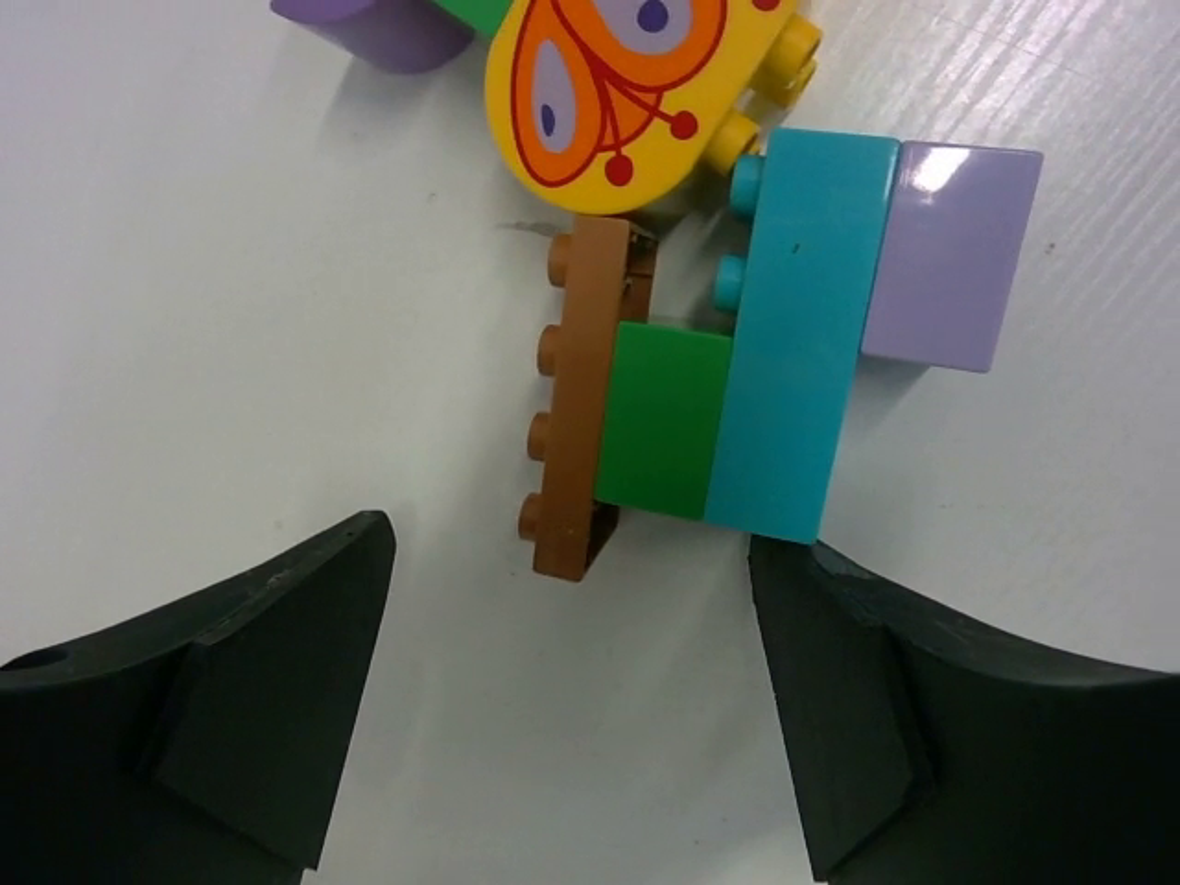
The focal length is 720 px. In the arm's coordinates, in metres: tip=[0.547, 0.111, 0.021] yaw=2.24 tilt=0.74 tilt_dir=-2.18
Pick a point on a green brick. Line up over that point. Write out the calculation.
Green brick: at (670, 373)
Spot straight below the gripper: (566, 531)
Gap right in the image ≈ 0.024 m
Gap up in the image ≈ 0.034 m
Image right, in the arm's axes = (cos(yaw), sin(yaw)) = (cos(2.24), sin(2.24)) = (-0.620, 0.784)
Image up, in the arm's axes = (-sin(yaw), cos(yaw)) = (-0.784, -0.620)
Move = gap right × image right + gap up × image up = 0.024 × (-0.620, 0.784) + 0.034 × (-0.784, -0.620) = (-0.042, -0.002) m
Target = tip + move = (0.547, 0.111) + (-0.042, -0.002) = (0.505, 0.109) m
Distance to move = √((-0.042)² + (-0.002)²) = 0.042 m
Lined up already (within 0.02 m)? 0.042 ≥ 0.02, so no
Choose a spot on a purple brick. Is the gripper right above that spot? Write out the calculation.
Purple brick: at (961, 207)
Spot straight below the gripper: (566, 531)
Gap right in the image ≈ 0.067 m
Gap up in the image ≈ 0.058 m
Image right, in the arm's axes = (cos(yaw), sin(yaw)) = (cos(2.24), sin(2.24)) = (-0.620, 0.784)
Image up, in the arm's axes = (-sin(yaw), cos(yaw)) = (-0.784, -0.620)
Move = gap right × image right + gap up × image up = 0.067 × (-0.620, 0.784) + 0.058 × (-0.784, -0.620) = (-0.087, 0.017) m
Target = tip + move = (0.547, 0.111) + (-0.087, 0.017) = (0.460, 0.128) m
Distance to move = √((-0.087)² + 0.017²) = 0.089 m
Lined up (within 0.02 m)? 0.089 ≥ 0.02, so no
